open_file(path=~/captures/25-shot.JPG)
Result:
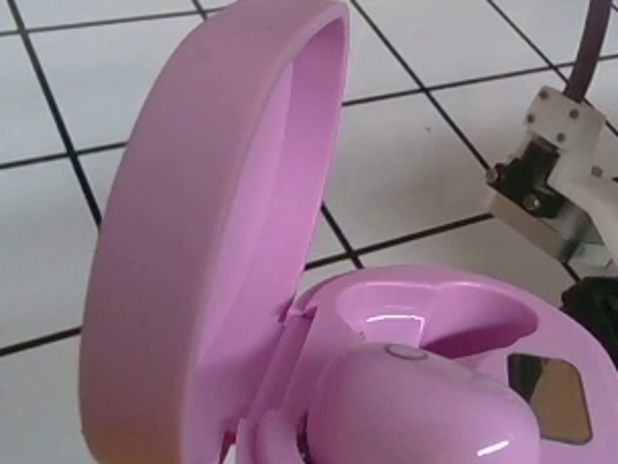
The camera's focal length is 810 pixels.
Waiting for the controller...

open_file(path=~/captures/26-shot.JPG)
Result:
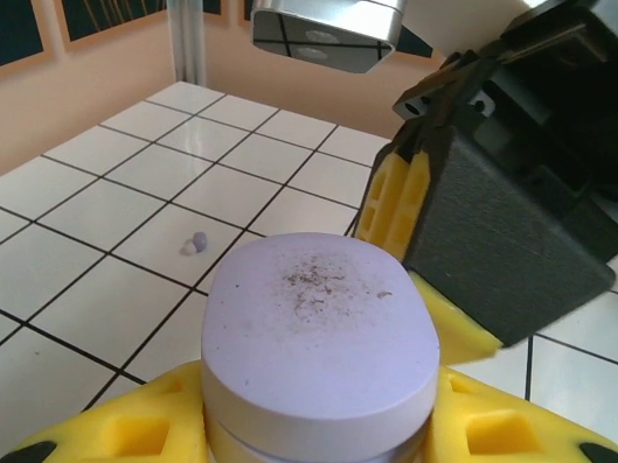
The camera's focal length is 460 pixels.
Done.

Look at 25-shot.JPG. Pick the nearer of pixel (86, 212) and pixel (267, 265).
Pixel (267, 265), by the look of it.
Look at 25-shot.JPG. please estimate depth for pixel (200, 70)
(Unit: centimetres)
Pixel (200, 70) sits about 6.7 cm away.
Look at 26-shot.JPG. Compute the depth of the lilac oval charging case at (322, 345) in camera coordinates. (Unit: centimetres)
The camera is 7.0 cm from the lilac oval charging case at (322, 345).
